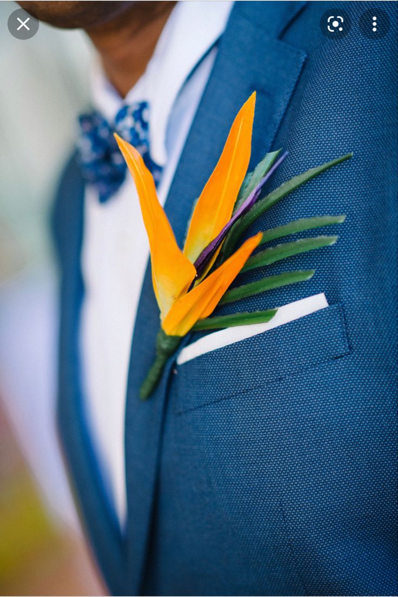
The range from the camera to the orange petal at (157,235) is 35 cm.
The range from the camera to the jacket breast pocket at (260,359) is 38 cm.
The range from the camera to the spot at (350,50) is 37 cm.
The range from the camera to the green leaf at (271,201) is 35 cm.
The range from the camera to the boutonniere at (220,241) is 36 cm.
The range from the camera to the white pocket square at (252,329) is 38 cm.
